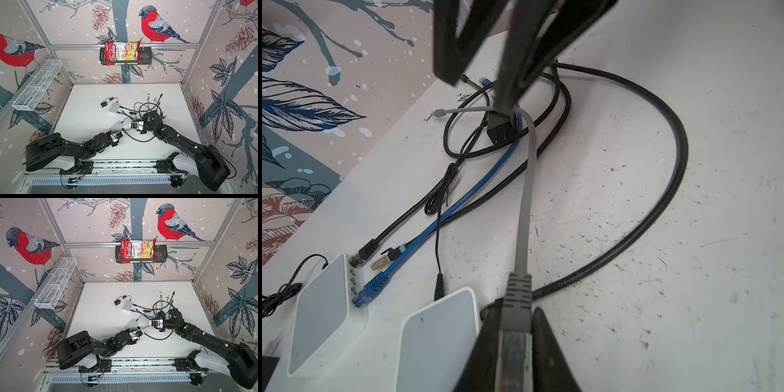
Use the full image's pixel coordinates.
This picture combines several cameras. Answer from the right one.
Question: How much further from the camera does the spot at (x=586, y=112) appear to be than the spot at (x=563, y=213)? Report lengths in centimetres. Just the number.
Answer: 6.4

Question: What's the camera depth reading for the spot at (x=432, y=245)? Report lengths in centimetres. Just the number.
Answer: 24.3

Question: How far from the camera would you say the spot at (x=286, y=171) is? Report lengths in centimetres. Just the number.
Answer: 43.2

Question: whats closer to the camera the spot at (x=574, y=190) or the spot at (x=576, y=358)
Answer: spot at (x=576, y=358)

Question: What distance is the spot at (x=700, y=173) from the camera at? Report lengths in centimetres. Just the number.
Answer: 17.2

